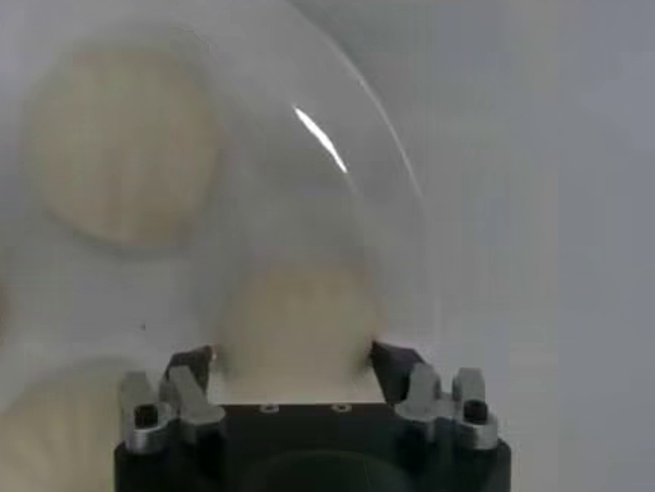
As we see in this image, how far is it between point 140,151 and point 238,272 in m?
0.071

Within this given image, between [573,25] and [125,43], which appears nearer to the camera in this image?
[125,43]

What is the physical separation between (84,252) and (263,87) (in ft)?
0.357

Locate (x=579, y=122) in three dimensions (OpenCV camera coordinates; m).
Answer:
(0.156, -0.077, 0.329)

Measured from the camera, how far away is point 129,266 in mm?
214

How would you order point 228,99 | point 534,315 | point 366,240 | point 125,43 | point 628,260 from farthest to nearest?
point 628,260, point 534,315, point 366,240, point 228,99, point 125,43

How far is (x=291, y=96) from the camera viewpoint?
230mm

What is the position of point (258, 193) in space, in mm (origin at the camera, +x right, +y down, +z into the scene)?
(-33, -25, 235)

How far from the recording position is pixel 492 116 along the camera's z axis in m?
0.301

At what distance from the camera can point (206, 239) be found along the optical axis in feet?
0.746

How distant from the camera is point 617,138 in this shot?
0.342 meters

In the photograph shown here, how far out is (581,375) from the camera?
337 millimetres

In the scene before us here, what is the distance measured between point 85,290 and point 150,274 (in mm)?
29

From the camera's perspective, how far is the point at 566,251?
1.075ft

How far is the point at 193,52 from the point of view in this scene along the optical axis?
0.701 ft

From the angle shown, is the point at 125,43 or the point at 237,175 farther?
the point at 237,175

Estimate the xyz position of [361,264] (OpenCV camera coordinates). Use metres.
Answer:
(0.016, 0.009, 0.252)

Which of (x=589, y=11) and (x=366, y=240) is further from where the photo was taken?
(x=589, y=11)

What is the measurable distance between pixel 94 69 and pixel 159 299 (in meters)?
0.104

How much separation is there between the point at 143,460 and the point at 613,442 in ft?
1.079

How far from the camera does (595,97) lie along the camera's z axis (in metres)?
0.333

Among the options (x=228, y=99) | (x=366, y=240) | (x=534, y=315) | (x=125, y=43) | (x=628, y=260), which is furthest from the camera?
(x=628, y=260)

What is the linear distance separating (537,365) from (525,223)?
0.087 metres
